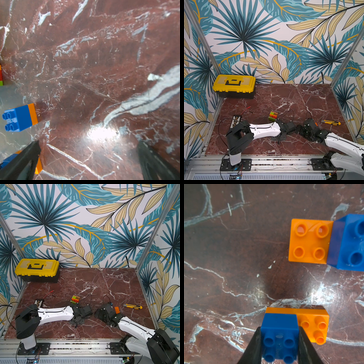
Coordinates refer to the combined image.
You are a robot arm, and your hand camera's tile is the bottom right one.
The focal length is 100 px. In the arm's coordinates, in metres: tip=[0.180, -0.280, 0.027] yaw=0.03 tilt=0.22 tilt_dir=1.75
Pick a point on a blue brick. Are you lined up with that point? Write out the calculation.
Blue brick: at (279, 341)
Going straight down, the gripper lands at: (279, 330)
Offset right in the picture ≈ 0.001 m
Offset up in the picture ≈ 0.002 m
Picture right, in the arm's axes = (cos(yaw), sin(yaw)) = (cos(0.03), sin(0.03)) = (1.000, 0.030)
Picture up, in the arm's axes = (-sin(yaw), cos(yaw)) = (-0.030, 1.000)
Move = offset right × picture right + offset up × picture up = 0.001 × (1.000, 0.030) + 0.002 × (-0.030, 1.000) = (0.001, 0.002) m
Target = tip + move = (0.180, -0.280) + (0.001, 0.002) = (0.181, -0.278) m
Distance to move = √(0.001² + 0.002²) = 0.002 m
Lined up (within 0.02 m)? 0.002 < 0.02, so yes
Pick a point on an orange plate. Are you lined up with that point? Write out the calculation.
Orange plate: at (315, 320)
Going straight down, the gripper lands at: (279, 330)
Offset right in the picture ≈ 0.034 m
Offset up in the picture ≈ 0.007 m
Picture right, in the arm's axes = (cos(yaw), sin(yaw)) = (cos(0.03), sin(0.03)) = (1.000, 0.030)
Picture up, in the arm's axes = (-sin(yaw), cos(yaw)) = (-0.030, 1.000)
Move = offset right × picture right + offset up × picture up = 0.034 × (1.000, 0.030) + 0.007 × (-0.030, 1.000) = (0.034, 0.008) m
Target = tip + move = (0.180, -0.280) + (0.034, 0.008) = (0.214, -0.272) m
Distance to move = √(0.034² + 0.008²) = 0.035 m
Lined up (within 0.02 m)? 0.035 ≥ 0.02, so no
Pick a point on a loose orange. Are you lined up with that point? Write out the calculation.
Loose orange: at (308, 240)
Going straight down, the gripper lands at: (279, 330)
Offset right in the picture ≈ 0.024 m
Offset up in the picture ≈ 0.076 m
Picture right, in the arm's axes = (cos(yaw), sin(yaw)) = (cos(0.03), sin(0.03)) = (1.000, 0.030)
Picture up, in the arm's axes = (-sin(yaw), cos(yaw)) = (-0.030, 1.000)
Move = offset right × picture right + offset up × picture up = 0.024 × (1.000, 0.030) + 0.076 × (-0.030, 1.000) = (0.022, 0.077) m
Target = tip + move = (0.180, -0.280) + (0.022, 0.077) = (0.202, -0.203) m
Distance to move = √(0.022² + 0.077²) = 0.080 m
Lined up (within 0.02 m)? 0.080 ≥ 0.02, so no
